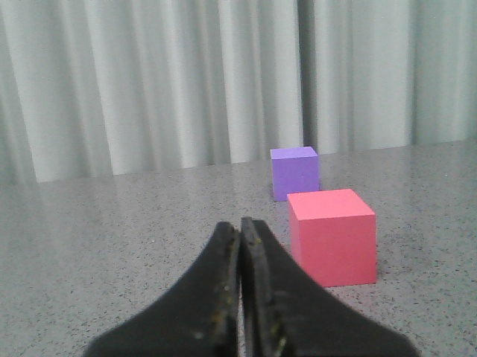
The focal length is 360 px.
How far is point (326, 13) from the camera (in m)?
0.661
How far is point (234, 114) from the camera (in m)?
0.700
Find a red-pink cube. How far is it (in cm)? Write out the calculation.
Pixel: (332, 222)
Opposite edges: (330, 191), (337, 285)
Size in pixels = sqrt((337 - 330)^2 + (285 - 191)^2) = 94 px
True size: about 8.1 cm
Distance from the camera = focal length * true size / size in pixels = 360 * 8.1 / 94 = 31.0 cm
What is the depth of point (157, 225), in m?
0.450
